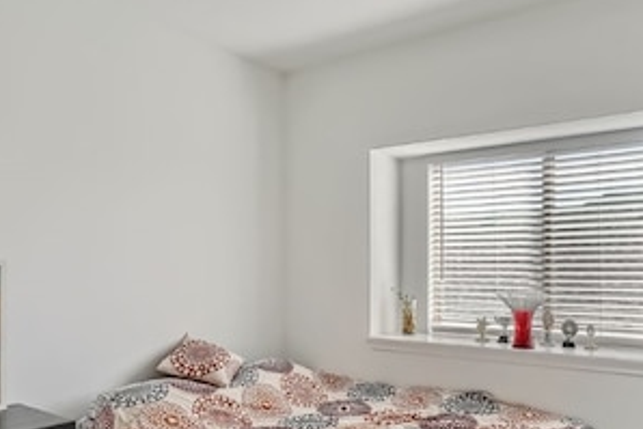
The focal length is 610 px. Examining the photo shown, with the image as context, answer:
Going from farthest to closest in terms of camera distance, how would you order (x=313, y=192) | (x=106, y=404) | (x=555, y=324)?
(x=313, y=192)
(x=555, y=324)
(x=106, y=404)

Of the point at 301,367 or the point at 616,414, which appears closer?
the point at 616,414

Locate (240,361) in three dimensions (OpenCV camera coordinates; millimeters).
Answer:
(-432, 800, 3248)

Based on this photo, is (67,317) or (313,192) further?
(313,192)

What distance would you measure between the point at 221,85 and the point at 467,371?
2.13m

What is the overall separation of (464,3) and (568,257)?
138cm

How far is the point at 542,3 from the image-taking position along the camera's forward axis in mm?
3044

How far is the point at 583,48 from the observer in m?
2.92

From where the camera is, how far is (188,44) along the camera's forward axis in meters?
3.48

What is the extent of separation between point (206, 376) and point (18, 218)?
112 centimetres

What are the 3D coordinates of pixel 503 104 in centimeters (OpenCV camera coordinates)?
(93, -54, 315)

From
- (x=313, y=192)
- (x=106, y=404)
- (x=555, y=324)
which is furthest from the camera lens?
(x=313, y=192)

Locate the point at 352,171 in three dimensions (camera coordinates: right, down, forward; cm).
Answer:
(19, -24, 370)

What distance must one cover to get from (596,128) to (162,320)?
94.6 inches

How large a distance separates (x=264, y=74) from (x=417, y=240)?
4.65 ft

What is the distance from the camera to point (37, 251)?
2727mm

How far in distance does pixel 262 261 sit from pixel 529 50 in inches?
76.0

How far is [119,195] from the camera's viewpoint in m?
3.07

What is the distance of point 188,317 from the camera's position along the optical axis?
3.36 m

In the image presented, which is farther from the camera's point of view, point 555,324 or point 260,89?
point 260,89

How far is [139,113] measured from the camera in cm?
320

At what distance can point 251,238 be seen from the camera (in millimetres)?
3787

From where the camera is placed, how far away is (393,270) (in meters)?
3.77
